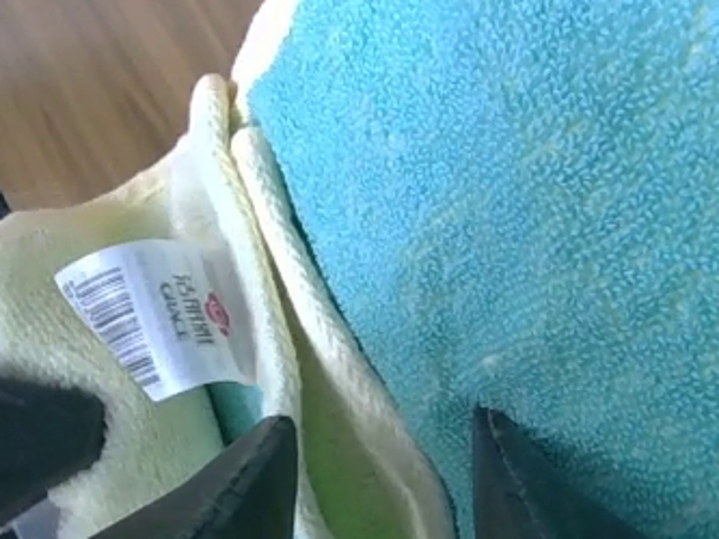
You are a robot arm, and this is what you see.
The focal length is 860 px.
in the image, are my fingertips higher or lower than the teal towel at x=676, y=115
lower
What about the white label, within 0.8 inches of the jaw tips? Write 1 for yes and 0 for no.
0
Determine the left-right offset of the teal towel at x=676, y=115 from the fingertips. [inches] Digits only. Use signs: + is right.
1.4
